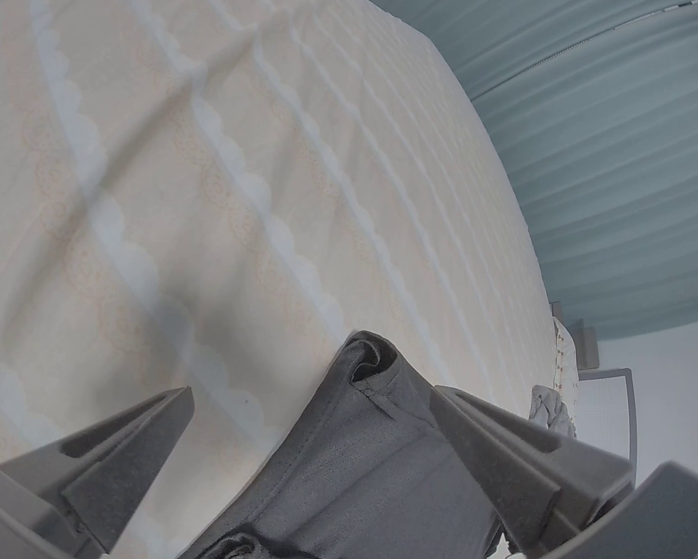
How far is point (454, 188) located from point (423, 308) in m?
0.243

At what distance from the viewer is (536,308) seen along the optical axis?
81.1 cm

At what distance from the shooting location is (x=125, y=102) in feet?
0.283

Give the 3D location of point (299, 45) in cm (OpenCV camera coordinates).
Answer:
(-4.1, -23.7, 20.0)

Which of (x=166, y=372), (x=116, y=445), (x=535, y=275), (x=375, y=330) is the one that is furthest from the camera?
(x=535, y=275)

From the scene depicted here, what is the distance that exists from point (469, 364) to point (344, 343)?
22.0cm

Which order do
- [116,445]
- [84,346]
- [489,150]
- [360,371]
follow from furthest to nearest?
[489,150] > [360,371] > [84,346] > [116,445]

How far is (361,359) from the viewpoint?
169 millimetres

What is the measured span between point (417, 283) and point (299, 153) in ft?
0.515

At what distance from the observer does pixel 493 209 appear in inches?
22.42

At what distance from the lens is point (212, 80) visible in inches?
4.97

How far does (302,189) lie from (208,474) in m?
0.174

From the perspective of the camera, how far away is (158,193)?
10.0 centimetres

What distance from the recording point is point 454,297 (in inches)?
12.01

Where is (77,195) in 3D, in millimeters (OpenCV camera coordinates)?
(-115, -36, 71)

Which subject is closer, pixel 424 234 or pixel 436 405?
pixel 436 405

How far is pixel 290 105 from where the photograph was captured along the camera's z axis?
173 millimetres

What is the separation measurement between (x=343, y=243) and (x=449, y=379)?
19.3cm

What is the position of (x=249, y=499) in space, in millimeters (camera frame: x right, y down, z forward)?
(-46, 114, 102)

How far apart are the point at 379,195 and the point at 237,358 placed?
0.597ft

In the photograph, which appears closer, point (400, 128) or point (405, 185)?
point (405, 185)

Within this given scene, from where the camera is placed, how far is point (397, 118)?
0.308 m
